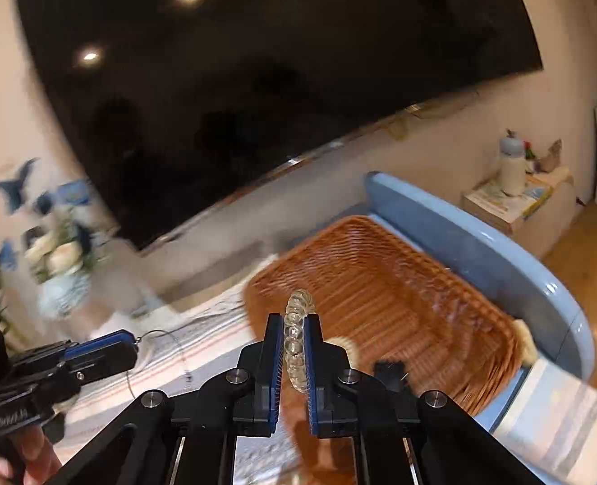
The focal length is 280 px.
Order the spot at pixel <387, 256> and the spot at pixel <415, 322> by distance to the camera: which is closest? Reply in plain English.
The spot at pixel <415, 322> is the nearer one.
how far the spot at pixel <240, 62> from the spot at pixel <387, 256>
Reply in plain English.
Around 291 mm, point to point.
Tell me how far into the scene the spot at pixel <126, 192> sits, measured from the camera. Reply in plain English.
Its depth is about 306 mm.
